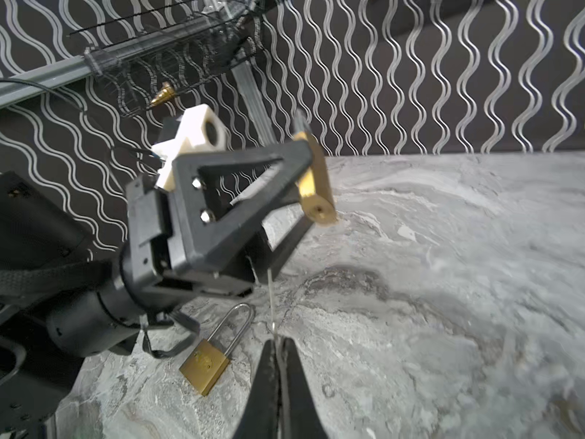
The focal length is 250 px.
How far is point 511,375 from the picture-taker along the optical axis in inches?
8.83

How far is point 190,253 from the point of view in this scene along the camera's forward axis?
115 millimetres

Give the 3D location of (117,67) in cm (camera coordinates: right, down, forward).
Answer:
(-36.7, -29.8, 48.6)

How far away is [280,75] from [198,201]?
2.170ft

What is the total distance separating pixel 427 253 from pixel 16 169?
693 millimetres

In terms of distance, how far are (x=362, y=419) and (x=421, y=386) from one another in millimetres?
62

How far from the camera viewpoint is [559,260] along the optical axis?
28.2 centimetres

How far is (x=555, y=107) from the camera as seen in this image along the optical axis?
1.334 ft

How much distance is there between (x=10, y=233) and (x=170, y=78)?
589 mm

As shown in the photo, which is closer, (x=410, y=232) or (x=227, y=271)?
(x=227, y=271)

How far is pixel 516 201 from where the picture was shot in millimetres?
358

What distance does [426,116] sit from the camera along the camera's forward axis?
0.522 meters

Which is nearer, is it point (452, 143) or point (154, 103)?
point (154, 103)

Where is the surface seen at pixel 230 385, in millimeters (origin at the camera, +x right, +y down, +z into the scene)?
(-76, 186, 295)

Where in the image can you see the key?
[271, 304]

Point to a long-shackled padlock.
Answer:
(204, 367)

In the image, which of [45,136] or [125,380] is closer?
[125,380]

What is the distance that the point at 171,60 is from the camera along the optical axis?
57.7cm

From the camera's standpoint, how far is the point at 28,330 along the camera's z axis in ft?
0.465
